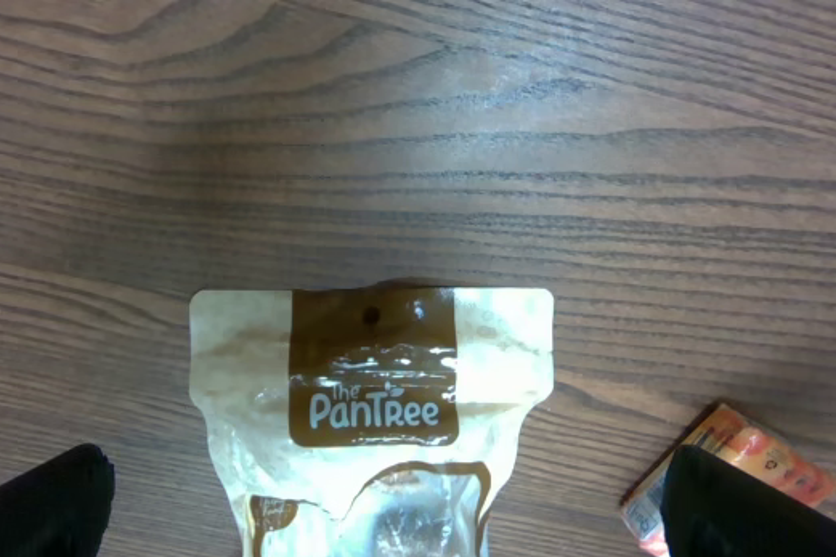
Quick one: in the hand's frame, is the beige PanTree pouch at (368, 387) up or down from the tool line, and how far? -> Down by 5.8 cm
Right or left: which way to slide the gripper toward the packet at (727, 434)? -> Right
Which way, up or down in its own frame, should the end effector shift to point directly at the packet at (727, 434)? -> Down
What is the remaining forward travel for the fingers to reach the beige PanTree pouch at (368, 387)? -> 10.5 cm
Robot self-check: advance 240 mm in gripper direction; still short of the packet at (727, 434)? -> No
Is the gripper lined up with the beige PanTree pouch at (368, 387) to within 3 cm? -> No
